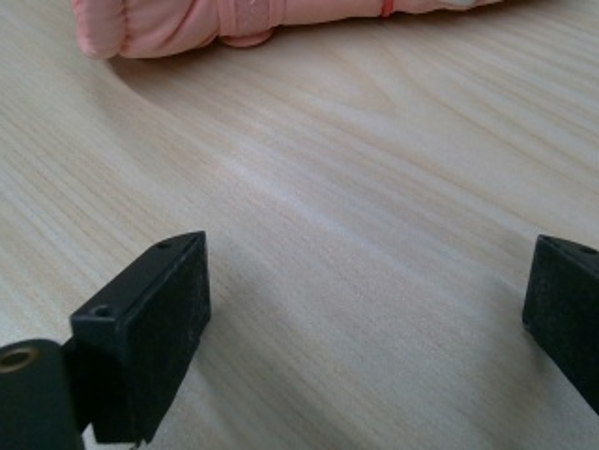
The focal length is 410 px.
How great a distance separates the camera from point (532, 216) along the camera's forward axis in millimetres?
113

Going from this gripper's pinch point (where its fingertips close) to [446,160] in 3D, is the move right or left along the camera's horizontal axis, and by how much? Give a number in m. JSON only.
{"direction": "right", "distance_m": 0.030}

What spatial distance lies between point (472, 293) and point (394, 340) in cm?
2.5

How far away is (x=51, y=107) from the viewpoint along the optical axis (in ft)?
0.47

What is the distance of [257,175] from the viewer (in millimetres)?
126

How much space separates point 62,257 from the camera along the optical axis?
11.6 cm

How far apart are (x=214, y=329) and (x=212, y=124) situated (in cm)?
6.8

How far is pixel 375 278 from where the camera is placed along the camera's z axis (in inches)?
4.24

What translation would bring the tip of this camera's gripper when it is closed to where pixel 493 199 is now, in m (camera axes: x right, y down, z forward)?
(0.041, -0.016, 0.005)

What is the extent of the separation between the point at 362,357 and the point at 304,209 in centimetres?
4.5

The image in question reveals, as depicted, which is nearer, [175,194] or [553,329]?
[553,329]

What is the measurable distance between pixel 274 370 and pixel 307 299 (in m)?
0.02

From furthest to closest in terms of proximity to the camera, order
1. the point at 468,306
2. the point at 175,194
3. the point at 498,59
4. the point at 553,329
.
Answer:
the point at 498,59, the point at 175,194, the point at 468,306, the point at 553,329

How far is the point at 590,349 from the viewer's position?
69 mm

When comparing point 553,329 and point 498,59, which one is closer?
point 553,329

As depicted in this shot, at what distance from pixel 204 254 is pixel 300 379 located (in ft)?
0.12

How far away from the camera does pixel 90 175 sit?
0.422 feet

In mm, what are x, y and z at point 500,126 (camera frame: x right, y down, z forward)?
(66, -32, 129)

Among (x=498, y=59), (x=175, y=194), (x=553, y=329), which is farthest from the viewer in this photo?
(x=498, y=59)

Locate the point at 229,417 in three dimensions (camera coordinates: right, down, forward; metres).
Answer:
(-0.016, 0.044, 0.094)

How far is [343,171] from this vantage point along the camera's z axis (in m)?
0.12

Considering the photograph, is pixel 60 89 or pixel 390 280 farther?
pixel 60 89

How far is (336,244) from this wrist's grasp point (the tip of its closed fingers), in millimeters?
7

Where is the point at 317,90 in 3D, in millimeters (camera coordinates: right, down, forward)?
(6, -47, 141)

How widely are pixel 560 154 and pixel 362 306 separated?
0.08 meters

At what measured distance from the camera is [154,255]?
8.1 centimetres

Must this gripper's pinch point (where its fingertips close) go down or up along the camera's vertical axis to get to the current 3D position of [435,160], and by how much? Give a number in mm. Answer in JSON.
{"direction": "up", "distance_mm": 29}
